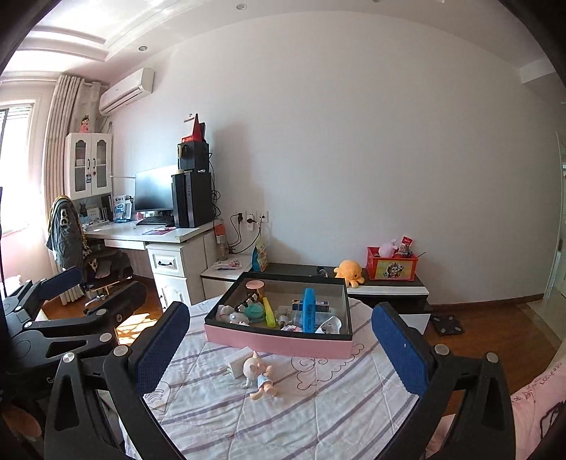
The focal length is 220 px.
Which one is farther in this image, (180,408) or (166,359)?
(180,408)

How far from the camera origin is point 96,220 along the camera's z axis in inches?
70.53

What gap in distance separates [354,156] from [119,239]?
5.905 ft

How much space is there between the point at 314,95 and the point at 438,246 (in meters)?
1.481

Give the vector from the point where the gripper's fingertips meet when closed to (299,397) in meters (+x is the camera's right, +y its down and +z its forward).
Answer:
(0.031, 0.206, 0.149)

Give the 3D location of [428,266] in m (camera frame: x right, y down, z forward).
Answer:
(1.194, 0.193, 1.433)

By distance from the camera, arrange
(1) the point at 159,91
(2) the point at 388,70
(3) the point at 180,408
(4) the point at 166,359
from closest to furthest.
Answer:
(4) the point at 166,359 < (3) the point at 180,408 < (2) the point at 388,70 < (1) the point at 159,91

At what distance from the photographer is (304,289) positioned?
0.587m

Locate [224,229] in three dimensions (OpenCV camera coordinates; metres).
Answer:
(-0.413, -0.097, 1.608)

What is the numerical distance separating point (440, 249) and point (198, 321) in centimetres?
173.4

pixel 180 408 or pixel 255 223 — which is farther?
pixel 255 223

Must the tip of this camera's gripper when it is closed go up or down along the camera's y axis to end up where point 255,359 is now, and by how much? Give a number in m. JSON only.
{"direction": "down", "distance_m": 0.154}

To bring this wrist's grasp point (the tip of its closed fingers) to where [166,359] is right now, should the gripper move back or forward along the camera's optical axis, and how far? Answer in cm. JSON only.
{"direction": "back", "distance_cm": 5.1}

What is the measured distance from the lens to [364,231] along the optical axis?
58.51 inches

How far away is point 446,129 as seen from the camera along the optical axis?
1133mm

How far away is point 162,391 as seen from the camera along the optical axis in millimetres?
260

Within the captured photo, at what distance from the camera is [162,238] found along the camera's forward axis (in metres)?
1.208

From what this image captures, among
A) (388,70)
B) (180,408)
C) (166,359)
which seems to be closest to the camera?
(166,359)

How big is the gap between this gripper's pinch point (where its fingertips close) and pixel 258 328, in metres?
0.276

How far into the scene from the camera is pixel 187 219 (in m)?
1.384

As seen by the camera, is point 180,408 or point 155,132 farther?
point 155,132

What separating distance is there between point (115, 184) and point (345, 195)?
240.1 centimetres

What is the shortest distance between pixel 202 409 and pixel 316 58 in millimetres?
1975

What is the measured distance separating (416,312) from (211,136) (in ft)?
6.434

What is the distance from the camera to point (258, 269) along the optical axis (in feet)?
4.963

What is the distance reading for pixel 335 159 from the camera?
1.408 meters

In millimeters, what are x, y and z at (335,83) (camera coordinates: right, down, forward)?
(413, -1168, 1255)
